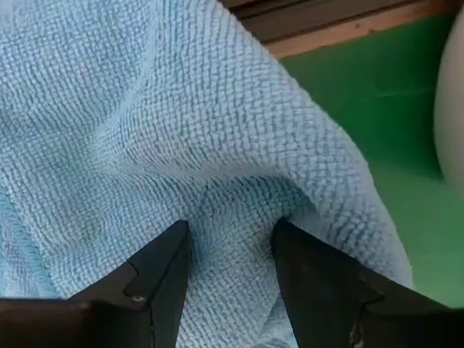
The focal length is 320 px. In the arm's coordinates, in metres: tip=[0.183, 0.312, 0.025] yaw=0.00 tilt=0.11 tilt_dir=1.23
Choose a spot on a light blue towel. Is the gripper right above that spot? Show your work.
Light blue towel: pixel (135, 121)
Going straight down, the gripper lands at: (222, 236)
Offset right in the image ≈ -0.026 m
Offset up in the image ≈ 0.039 m
Image right, in the arm's axes = (cos(yaw), sin(yaw)) = (cos(0.00), sin(0.00)) = (1.000, 0.000)
Image up, in the arm's axes = (-sin(yaw), cos(yaw)) = (0.000, 1.000)
Move = offset right · image right + offset up · image up = -0.026 · (1.000, 0.000) + 0.039 · (0.000, 1.000) = (-0.026, 0.039) m
New position = tip + move = (0.183, 0.312) + (-0.026, 0.039) = (0.157, 0.351) m
Distance to move = √((-0.026)² + 0.039²) = 0.047 m
Lined up (within 0.02 m)? 0.047 ≥ 0.02, so no
